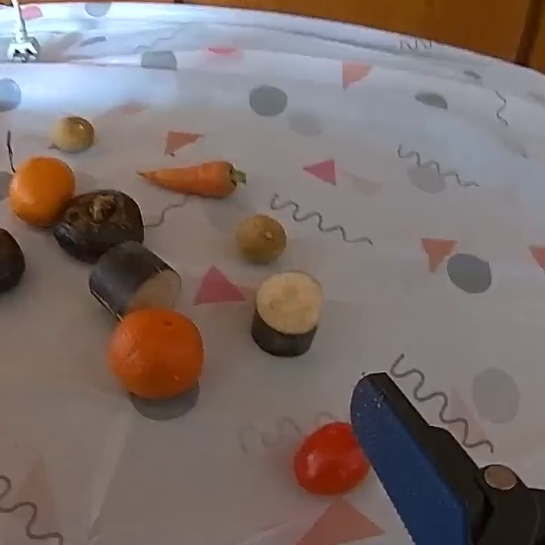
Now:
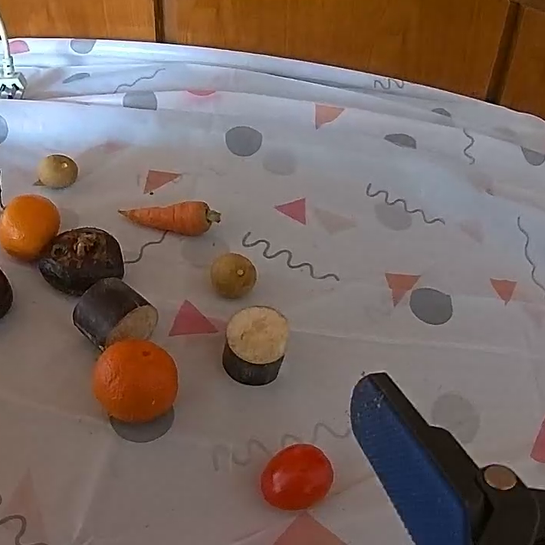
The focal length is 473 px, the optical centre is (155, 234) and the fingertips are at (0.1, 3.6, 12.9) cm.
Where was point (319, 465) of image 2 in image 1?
[354, 447]
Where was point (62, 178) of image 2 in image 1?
[77, 141]
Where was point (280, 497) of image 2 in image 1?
[314, 481]
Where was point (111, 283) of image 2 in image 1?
[130, 248]
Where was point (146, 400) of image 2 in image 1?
[167, 375]
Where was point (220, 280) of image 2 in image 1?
[247, 243]
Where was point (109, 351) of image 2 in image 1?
[127, 321]
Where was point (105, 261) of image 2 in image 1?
[123, 224]
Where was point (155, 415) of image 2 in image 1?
[178, 390]
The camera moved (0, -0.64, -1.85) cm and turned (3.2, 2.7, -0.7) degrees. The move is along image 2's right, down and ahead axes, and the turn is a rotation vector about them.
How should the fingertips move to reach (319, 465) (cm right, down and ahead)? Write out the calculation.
In image 1: (354, 447)
Lens distortion: too large to triangulate
Estimated depth ≈ 17.0 cm
Right of the camera ≈ 6.8 cm
Down from the camera ≈ 9.5 cm
Offset = (right, down, depth) − fingertips = (6.8, 9.5, 17.0) − (0.1, 3.6, 12.9) = (6.7, 5.9, 4.1) cm
Between the fingers? no
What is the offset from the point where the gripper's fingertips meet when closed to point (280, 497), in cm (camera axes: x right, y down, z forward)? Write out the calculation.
In image 1: (314, 481)
Lens distortion: too large to triangulate
Estimated depth ≈ 16.8 cm
Right of the camera ≈ 5.1 cm
Down from the camera ≈ 10.8 cm
Offset = (right, down, depth) − fingertips = (5.1, 10.8, 16.8) − (0.1, 3.6, 12.9) = (5.0, 7.2, 3.9) cm
Between the fingers? no
